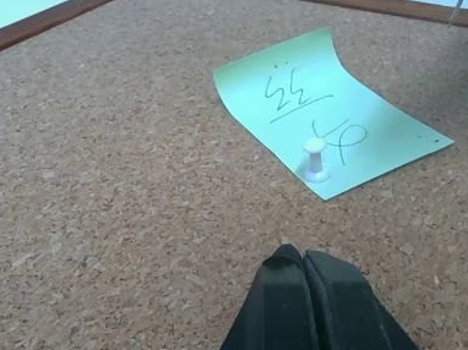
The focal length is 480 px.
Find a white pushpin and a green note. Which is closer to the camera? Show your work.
White pushpin: pixel (315, 173), depth ≈ 14.5 cm
Green note: pixel (290, 92), depth ≈ 18.3 cm
Comparison: 14.5 < 18.3
Closer: white pushpin
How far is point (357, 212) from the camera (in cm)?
13.2
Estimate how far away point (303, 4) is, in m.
0.252
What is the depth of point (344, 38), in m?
0.217
